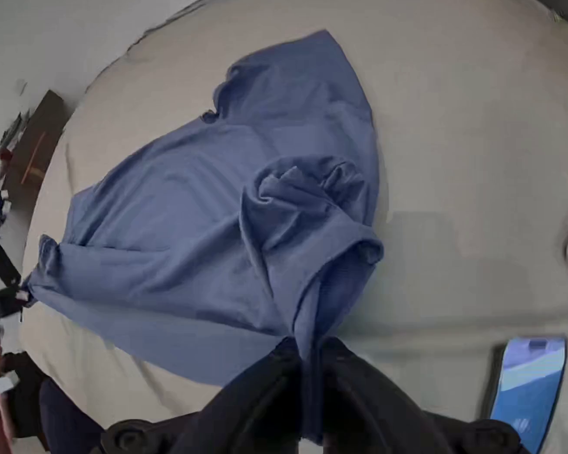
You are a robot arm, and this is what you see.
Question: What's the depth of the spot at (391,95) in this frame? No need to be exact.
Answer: About 24 cm.

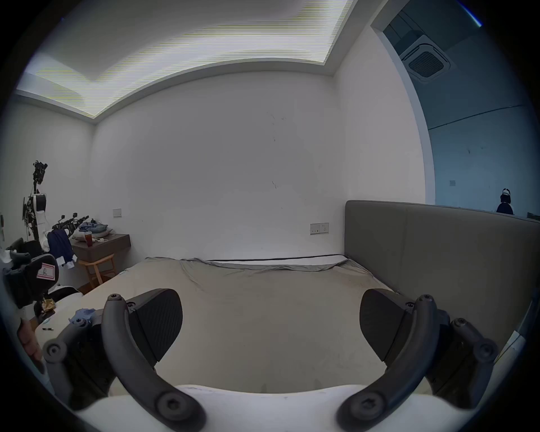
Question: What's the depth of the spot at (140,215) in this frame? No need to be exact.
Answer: About 131 cm.

